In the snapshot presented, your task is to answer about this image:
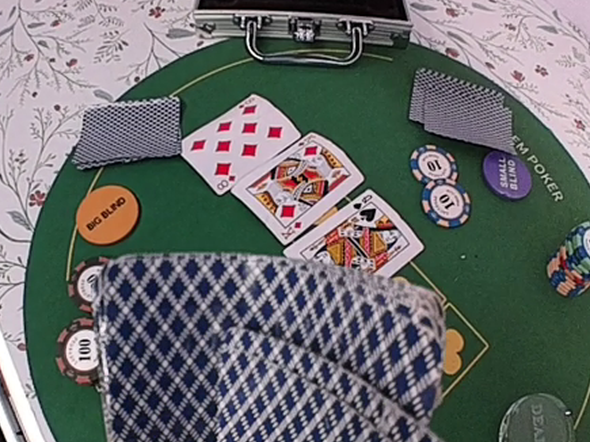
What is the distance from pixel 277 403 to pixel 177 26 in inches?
17.28

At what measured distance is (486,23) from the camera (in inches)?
18.39

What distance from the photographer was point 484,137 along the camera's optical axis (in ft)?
1.21

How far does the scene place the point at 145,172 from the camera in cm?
34.0

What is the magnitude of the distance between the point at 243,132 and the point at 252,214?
7.1cm

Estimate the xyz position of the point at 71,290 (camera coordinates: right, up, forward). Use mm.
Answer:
(-154, -47, 290)

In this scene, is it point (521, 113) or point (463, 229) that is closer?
point (463, 229)

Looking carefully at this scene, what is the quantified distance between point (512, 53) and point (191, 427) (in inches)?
19.84

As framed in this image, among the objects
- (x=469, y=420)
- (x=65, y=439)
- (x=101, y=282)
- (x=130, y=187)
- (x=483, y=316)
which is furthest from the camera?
(x=130, y=187)

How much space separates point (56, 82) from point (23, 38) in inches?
3.98

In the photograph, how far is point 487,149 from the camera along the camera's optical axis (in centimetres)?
37.6

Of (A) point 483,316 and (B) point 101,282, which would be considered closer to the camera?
(B) point 101,282

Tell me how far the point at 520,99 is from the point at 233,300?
0.43 meters

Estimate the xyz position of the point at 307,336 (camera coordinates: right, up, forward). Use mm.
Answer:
(2, -17, 66)

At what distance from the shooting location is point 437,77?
400mm

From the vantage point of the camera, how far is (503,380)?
0.940ft

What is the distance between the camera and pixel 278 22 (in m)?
0.40

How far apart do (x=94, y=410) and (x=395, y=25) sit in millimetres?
402

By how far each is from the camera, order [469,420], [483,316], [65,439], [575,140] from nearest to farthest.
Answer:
[65,439]
[469,420]
[483,316]
[575,140]

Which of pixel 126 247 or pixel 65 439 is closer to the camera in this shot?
pixel 65 439

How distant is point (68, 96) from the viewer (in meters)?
0.38

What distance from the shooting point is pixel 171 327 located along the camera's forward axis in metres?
0.07

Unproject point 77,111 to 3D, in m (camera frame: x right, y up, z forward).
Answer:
(-0.189, 0.100, 0.369)
